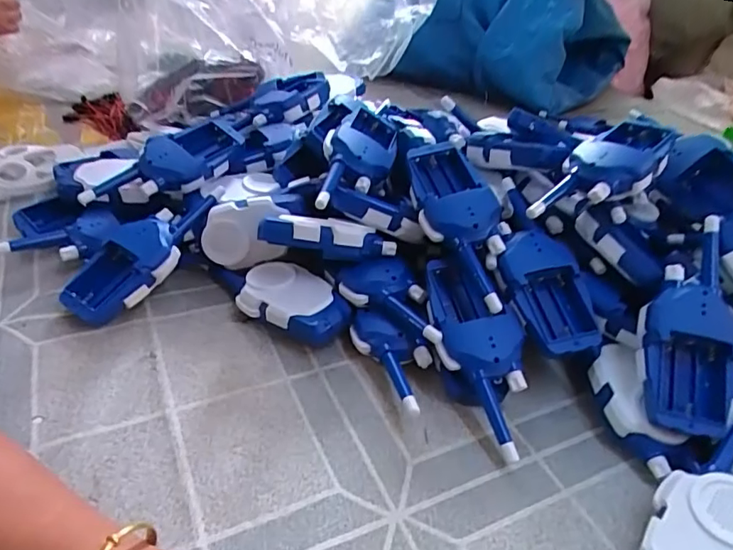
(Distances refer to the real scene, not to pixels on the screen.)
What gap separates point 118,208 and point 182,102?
216mm

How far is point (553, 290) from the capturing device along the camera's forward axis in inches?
16.59

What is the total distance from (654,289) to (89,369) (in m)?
0.425

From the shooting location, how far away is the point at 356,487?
0.349 metres

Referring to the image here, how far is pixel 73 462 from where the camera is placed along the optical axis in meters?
0.340

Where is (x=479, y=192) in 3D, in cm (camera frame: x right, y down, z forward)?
(8.9, -6.5, 41.2)

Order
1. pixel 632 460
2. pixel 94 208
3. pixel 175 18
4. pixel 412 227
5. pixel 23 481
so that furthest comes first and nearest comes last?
pixel 175 18, pixel 94 208, pixel 412 227, pixel 632 460, pixel 23 481

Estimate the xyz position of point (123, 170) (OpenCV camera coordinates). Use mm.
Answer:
(-226, -97, 483)

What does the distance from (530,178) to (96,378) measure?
0.391 m

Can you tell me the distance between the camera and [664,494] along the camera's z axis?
323 millimetres

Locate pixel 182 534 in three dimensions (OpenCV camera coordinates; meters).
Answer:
(-0.110, 0.156, 0.313)

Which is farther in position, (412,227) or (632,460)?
(412,227)

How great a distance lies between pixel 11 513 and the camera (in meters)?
0.264

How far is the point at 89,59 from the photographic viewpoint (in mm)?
715

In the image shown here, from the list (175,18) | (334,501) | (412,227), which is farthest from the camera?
(175,18)

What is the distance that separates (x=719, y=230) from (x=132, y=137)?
0.608 m

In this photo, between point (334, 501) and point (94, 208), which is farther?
point (94, 208)

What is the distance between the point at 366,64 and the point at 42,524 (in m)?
0.602

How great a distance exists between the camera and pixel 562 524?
338 mm

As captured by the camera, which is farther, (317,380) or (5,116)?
(5,116)

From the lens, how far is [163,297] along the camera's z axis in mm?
468

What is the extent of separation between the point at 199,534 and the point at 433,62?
0.668 meters

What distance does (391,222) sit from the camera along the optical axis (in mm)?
440
